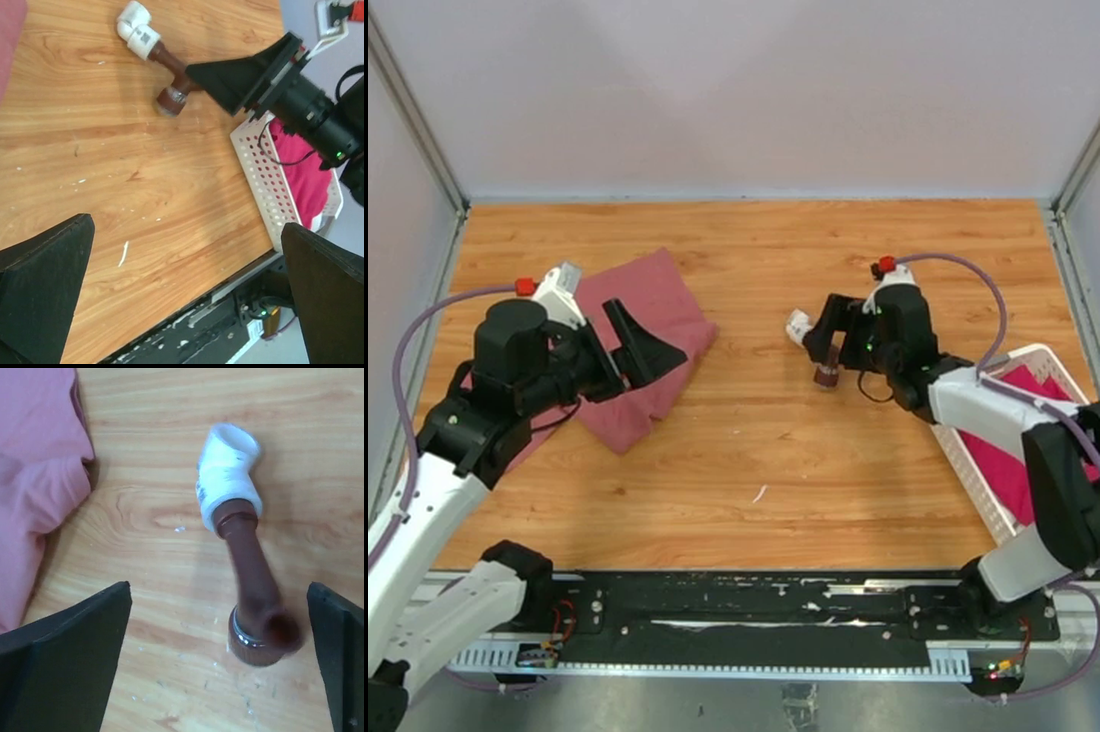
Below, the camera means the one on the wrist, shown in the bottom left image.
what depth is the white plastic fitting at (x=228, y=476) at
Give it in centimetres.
19.5

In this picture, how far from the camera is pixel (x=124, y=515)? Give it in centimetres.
29.4

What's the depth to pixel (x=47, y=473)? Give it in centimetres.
30.4

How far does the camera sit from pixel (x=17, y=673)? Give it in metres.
0.078

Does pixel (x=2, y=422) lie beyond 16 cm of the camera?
yes

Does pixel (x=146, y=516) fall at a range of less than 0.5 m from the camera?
yes

